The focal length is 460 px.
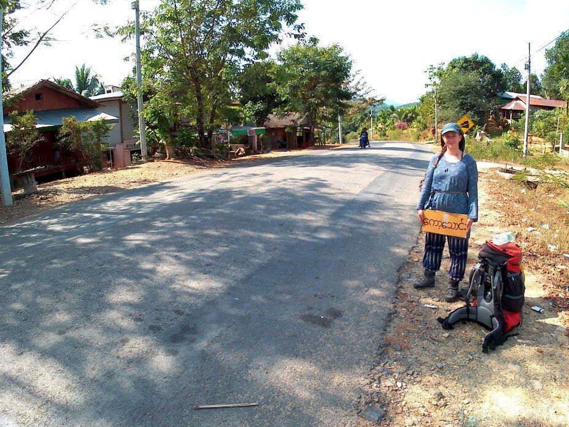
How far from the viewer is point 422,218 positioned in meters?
4.89

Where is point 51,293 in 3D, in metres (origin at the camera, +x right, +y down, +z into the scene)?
(-2.55, 0.87, 5.05)

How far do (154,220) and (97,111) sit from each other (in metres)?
19.2

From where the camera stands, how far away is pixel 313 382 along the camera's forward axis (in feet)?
11.3

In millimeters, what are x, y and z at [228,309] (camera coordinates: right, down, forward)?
(-561, 967, 4621)

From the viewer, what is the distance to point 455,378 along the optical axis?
11.6 ft

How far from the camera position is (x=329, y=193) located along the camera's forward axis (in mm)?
10390

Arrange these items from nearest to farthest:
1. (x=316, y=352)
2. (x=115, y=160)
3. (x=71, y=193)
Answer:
(x=316, y=352) → (x=71, y=193) → (x=115, y=160)

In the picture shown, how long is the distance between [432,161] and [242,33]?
15916mm

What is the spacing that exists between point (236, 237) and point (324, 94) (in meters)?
30.0

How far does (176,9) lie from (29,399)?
17668mm

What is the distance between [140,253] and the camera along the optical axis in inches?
246

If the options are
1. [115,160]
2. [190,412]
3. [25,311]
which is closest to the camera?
[190,412]

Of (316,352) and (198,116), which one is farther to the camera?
(198,116)

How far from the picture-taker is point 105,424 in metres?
3.05

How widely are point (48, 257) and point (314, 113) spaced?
3295 cm

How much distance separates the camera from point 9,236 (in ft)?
26.7

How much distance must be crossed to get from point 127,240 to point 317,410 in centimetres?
459

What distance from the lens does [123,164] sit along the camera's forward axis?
89.9ft

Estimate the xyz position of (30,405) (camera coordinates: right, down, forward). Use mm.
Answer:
(-1785, 1350, 3238)

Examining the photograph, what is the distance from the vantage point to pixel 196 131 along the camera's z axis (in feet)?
71.5

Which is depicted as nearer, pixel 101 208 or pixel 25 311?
pixel 25 311

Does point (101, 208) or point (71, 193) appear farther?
point (71, 193)
